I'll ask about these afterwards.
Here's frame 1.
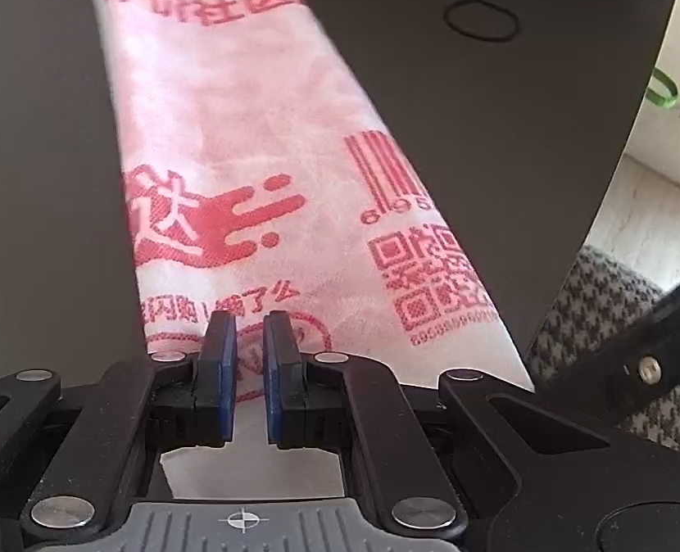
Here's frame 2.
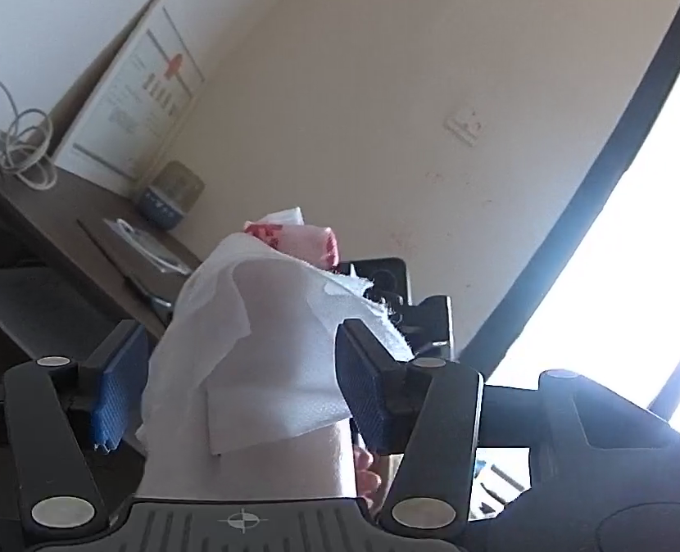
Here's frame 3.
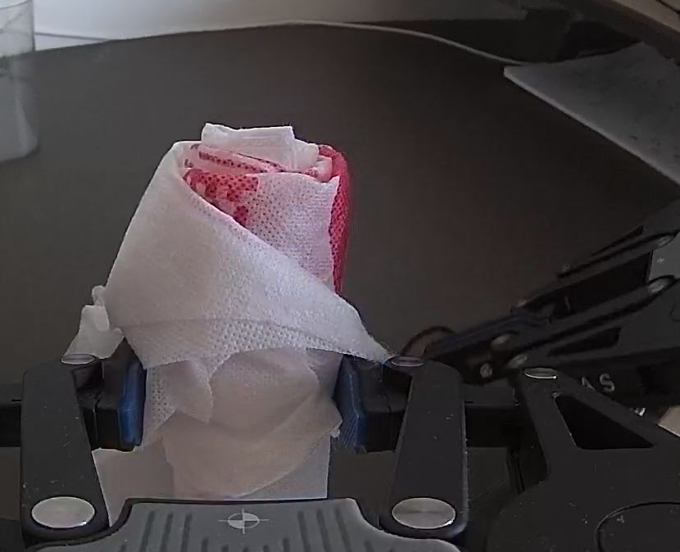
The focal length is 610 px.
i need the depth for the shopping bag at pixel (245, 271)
Approximately 11cm.

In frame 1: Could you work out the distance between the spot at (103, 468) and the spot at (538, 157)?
My estimate is 24cm.

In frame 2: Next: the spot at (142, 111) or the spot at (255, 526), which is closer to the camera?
The spot at (255, 526) is nearer.

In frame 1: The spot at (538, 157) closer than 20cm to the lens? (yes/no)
no

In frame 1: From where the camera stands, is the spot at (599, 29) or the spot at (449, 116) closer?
Should be the spot at (449, 116).

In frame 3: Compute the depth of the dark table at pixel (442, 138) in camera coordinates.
48cm.

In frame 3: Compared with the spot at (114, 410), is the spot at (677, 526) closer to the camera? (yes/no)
yes

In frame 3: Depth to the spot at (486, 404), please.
About 10cm.

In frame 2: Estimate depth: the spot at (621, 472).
7cm, roughly.

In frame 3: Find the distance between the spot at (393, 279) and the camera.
It's 33cm away.

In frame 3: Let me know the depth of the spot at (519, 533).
The camera is 6cm from the spot at (519, 533).

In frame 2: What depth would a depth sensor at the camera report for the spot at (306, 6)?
Roughly 132cm.

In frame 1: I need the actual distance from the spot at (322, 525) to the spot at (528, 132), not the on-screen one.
I get 25cm.

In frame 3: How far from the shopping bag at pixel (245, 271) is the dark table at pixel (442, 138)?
40cm

